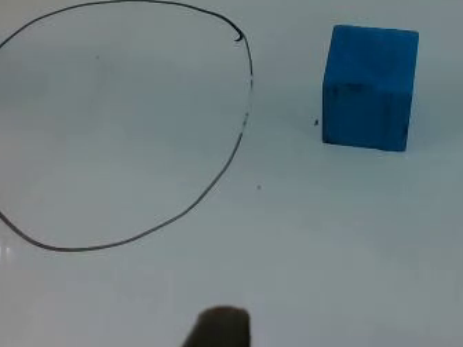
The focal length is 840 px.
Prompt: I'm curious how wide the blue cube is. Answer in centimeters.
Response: The blue cube: about 4.8 centimetres.

